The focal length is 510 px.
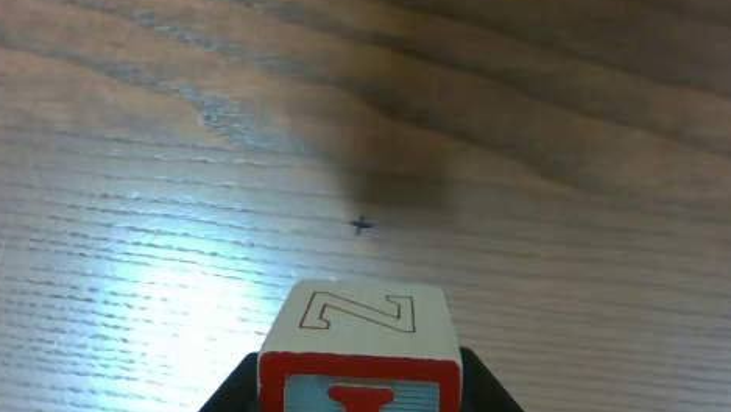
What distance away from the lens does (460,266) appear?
150 millimetres

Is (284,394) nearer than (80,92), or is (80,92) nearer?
(284,394)

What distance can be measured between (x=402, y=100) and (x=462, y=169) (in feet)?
0.08

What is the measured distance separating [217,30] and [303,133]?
3.5cm

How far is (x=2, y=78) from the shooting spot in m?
0.13

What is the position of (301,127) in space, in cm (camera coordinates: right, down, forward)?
(-1.8, -2.2, 13.8)

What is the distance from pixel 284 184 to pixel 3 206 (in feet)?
0.26

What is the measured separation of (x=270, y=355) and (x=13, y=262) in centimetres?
11.2

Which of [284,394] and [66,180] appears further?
[66,180]

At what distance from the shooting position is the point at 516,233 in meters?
0.15

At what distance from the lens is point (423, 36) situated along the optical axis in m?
0.14

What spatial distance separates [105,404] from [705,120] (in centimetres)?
19.6

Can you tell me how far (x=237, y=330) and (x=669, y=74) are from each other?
0.14 meters

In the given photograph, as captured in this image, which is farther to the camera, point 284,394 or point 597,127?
point 597,127

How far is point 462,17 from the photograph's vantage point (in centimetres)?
13.4

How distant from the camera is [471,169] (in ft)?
0.47

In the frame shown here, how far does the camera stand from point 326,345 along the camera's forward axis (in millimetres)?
75

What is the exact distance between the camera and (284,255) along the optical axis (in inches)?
5.74

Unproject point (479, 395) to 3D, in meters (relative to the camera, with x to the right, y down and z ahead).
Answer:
(0.017, 0.028, 0.076)

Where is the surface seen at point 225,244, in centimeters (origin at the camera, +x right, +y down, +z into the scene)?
(-4.0, 1.1, 14.4)

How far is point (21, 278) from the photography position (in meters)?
0.14
